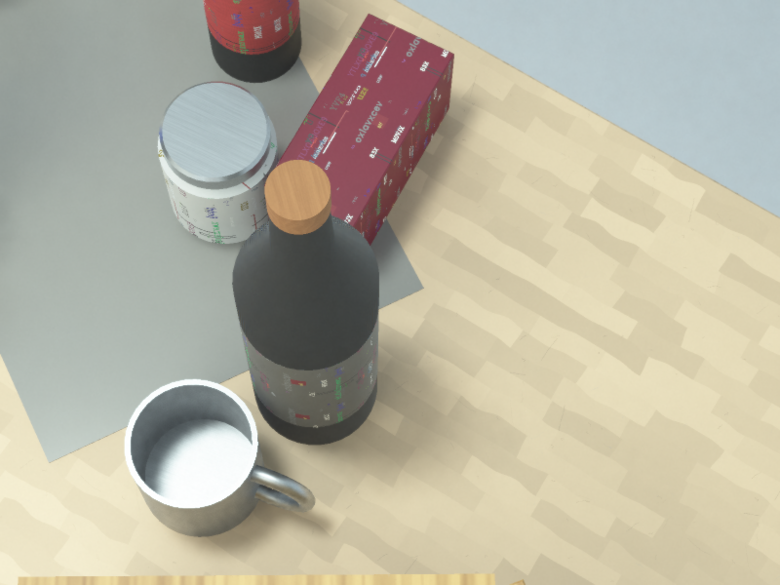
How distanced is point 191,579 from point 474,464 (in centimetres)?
26.2

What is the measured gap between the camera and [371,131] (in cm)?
105.0

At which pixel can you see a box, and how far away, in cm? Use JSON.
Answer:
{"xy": [374, 120], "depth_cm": 105.3}

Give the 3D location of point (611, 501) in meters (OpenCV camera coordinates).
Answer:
(0.134, 0.126, 1.053)

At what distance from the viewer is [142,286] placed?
1.096 meters

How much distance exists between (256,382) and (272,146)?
0.146 metres

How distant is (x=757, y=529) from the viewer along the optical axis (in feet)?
3.440

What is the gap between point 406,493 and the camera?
41.48 inches

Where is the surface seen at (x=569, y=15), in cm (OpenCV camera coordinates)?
(19.6, -30.2, 189.9)

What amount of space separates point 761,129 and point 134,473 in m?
1.064

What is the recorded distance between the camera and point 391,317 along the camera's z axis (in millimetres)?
1092

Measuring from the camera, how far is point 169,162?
1.023m

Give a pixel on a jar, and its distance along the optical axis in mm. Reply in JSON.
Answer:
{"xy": [217, 160], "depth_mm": 1020}

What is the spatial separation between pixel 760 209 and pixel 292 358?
371 millimetres

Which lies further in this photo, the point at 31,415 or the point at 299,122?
the point at 299,122

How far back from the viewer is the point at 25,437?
41.84 inches

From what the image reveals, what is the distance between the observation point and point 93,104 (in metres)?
1.139

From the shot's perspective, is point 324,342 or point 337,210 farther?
point 337,210

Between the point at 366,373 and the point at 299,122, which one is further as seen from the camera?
the point at 299,122
